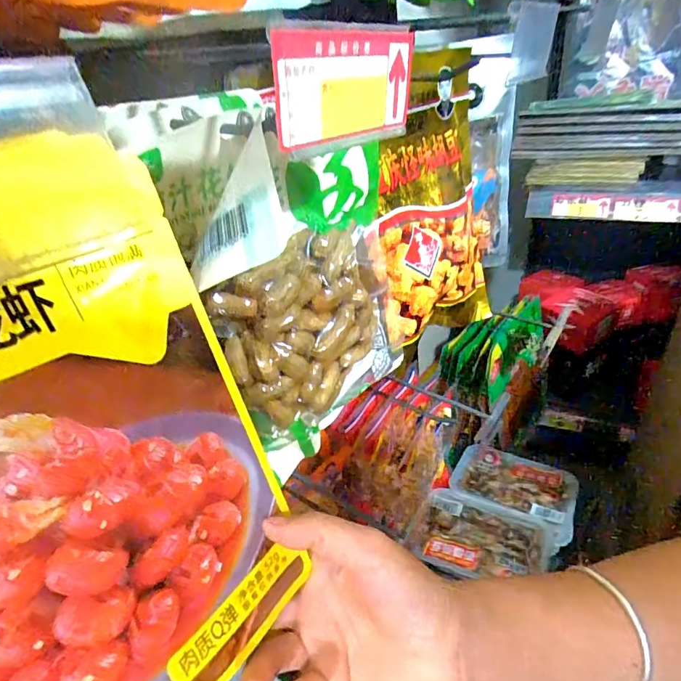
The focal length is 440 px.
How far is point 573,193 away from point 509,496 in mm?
512

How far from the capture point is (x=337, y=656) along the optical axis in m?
0.24

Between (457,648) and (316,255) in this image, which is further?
(316,255)

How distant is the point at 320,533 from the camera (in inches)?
8.97

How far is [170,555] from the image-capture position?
197 millimetres

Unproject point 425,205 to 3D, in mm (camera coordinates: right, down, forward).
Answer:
(78, -124, 398)

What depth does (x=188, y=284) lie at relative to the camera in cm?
21.1

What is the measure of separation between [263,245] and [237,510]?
133 mm

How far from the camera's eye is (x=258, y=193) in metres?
0.21

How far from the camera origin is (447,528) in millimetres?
584

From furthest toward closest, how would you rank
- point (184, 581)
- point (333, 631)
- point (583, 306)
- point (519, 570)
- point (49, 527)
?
1. point (583, 306)
2. point (519, 570)
3. point (333, 631)
4. point (184, 581)
5. point (49, 527)

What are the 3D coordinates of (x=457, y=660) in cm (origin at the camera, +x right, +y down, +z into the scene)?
(5.7, 15.7, 21.4)

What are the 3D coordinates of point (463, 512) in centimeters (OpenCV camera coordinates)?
(16.9, 23.5, 59.6)

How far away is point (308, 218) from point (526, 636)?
0.862ft

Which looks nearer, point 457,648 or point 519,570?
point 457,648

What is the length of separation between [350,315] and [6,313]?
0.599 feet

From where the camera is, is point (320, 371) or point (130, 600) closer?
point (130, 600)

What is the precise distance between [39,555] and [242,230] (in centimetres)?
15.4

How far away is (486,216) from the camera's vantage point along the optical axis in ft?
1.92

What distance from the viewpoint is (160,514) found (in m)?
0.19

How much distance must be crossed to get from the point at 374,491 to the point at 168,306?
438 millimetres

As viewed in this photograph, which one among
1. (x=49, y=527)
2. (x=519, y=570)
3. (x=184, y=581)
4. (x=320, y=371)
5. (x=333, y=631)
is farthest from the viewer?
(x=519, y=570)

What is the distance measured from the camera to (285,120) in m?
0.17
